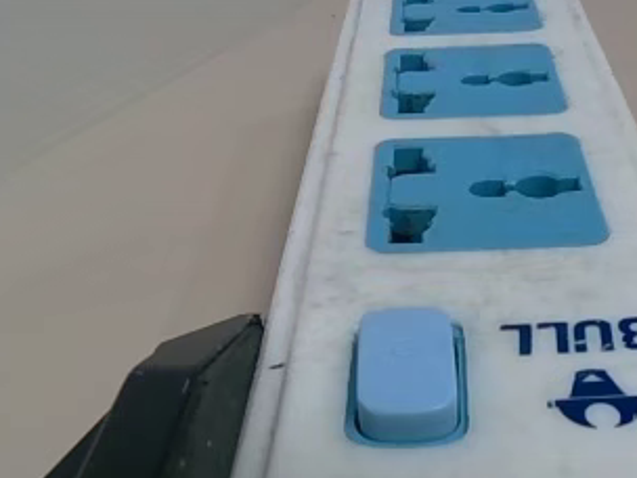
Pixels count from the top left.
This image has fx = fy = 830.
I need to know if the point at (x=68, y=97) is closer than 0.18 meters to the camera. Format: JSON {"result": false}
Work out how far the point at (x=135, y=395) is from the camera's viewpoint. Measure in m. Round it. Format: JSON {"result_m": 0.08}
Distance of the point at (x=499, y=269) from the lens in m? Round it. Format: JSON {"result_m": 0.11}
I'd like the distance from the camera to the point at (x=5, y=210). Measure in m. Round it. Format: JSON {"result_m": 0.21}
Could you work out the distance between the point at (x=596, y=47) and the point at (x=135, y=395) in m? Round it. Format: JSON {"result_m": 0.13}
